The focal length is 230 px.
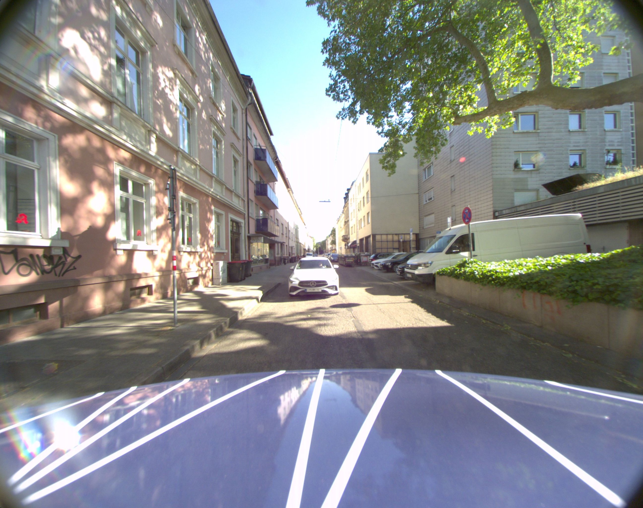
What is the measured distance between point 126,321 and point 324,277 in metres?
5.50

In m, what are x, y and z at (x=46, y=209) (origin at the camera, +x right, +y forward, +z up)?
(-5.04, 4.11, 0.85)

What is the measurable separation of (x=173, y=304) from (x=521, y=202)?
2167 centimetres

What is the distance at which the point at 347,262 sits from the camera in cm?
2527

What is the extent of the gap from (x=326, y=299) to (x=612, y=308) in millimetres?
6553

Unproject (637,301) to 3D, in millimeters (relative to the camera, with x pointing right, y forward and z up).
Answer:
(4220, 3025, -606)

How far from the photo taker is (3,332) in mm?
3548

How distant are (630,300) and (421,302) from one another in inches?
188

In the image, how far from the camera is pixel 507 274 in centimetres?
580

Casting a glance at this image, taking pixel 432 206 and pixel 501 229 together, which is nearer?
pixel 501 229

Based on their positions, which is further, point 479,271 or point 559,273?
point 479,271

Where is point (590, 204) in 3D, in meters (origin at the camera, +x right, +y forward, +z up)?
(12.46, 10.49, 2.40)

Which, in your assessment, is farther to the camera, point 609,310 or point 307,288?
point 307,288

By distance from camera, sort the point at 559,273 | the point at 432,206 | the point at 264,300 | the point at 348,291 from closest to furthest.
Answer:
the point at 559,273, the point at 264,300, the point at 348,291, the point at 432,206

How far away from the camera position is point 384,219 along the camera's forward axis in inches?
1106

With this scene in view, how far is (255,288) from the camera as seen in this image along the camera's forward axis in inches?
400

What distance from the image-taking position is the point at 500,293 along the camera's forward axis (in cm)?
522

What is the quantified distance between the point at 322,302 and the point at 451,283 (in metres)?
4.22

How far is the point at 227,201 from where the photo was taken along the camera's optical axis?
481 inches

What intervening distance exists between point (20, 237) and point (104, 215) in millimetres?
1377

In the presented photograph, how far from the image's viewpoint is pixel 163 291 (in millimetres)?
7017

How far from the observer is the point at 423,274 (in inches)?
346

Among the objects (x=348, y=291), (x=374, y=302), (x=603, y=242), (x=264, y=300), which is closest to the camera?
(x=374, y=302)
